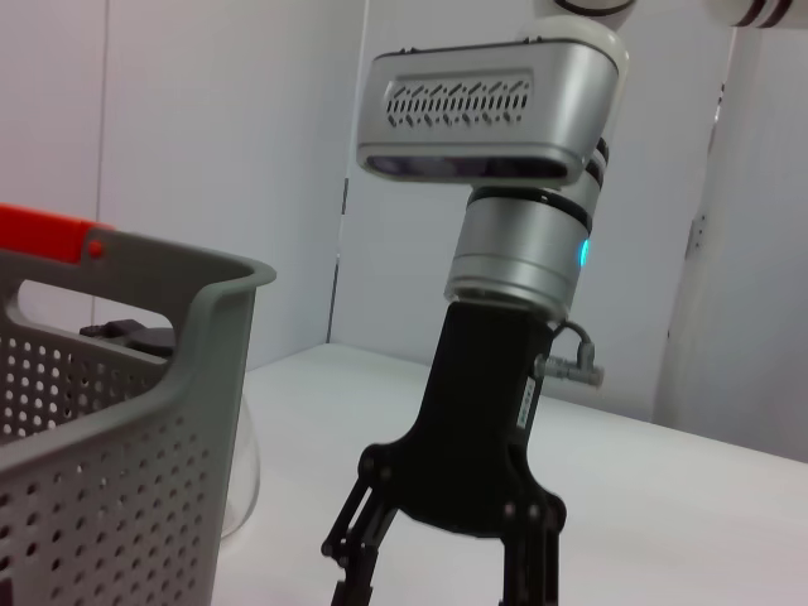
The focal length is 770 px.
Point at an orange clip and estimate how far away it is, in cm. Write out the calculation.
Position in the image: (38, 227)
Edges: (40, 257), (49, 213)
Size in pixels = √((49 - 40)² + (257 - 213)²) = 45 px
Real size ≈ 2.4 cm
Distance from the camera = focal length · real size / size in pixels = 770 · 2.4 / 45 = 41.1 cm
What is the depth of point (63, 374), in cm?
41.8
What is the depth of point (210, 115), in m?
0.68
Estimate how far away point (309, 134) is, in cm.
83.7
